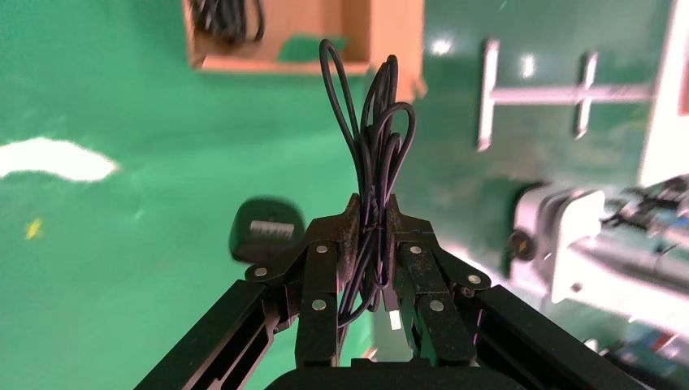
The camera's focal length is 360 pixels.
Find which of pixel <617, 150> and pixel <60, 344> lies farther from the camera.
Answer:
pixel <617, 150>
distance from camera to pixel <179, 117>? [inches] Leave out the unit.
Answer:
13.0
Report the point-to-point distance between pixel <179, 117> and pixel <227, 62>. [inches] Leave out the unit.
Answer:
2.7
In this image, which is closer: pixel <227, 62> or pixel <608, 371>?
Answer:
pixel <608, 371>
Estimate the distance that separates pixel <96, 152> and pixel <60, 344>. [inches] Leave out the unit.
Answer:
7.0
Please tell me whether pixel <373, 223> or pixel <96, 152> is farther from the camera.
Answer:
pixel <96, 152>
